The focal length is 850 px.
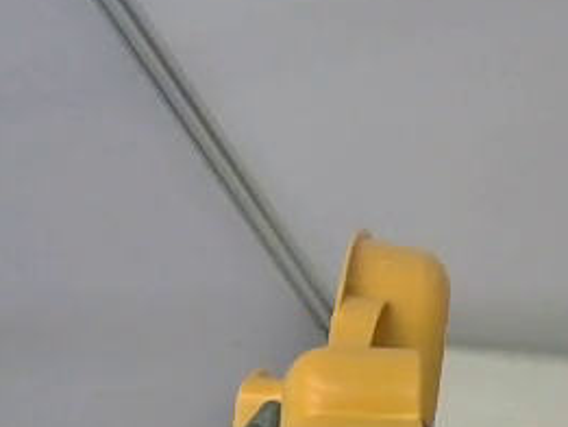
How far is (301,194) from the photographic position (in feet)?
3.18

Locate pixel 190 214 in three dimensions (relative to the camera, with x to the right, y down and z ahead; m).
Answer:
(-0.106, 0.003, 0.993)

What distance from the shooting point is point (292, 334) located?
3.540 feet

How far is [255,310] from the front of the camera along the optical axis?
1043mm

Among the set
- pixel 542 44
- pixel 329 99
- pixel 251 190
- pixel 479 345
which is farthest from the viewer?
pixel 251 190

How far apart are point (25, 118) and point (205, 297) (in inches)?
11.04

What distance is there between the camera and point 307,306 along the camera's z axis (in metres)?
1.08

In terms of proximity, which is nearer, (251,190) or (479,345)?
(479,345)

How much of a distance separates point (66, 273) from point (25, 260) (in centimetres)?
4.5

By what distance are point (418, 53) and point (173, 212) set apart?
371 mm

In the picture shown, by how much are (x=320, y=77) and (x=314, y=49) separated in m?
0.03

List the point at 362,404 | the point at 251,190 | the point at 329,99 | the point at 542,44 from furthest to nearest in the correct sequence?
1. the point at 251,190
2. the point at 329,99
3. the point at 542,44
4. the point at 362,404

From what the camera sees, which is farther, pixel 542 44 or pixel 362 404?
pixel 542 44

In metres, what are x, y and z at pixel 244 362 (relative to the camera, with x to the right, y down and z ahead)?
(-0.047, 0.183, 1.029)

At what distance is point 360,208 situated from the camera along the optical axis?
91.6 cm

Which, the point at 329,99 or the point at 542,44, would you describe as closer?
the point at 542,44

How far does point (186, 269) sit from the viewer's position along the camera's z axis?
98.5 centimetres

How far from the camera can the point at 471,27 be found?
0.68 meters

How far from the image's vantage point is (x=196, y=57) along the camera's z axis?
3.047ft

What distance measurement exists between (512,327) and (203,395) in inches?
14.47

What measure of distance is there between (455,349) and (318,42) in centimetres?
37.0

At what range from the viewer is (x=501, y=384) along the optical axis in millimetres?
836

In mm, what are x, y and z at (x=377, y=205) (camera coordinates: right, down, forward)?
(99, -7, 893)
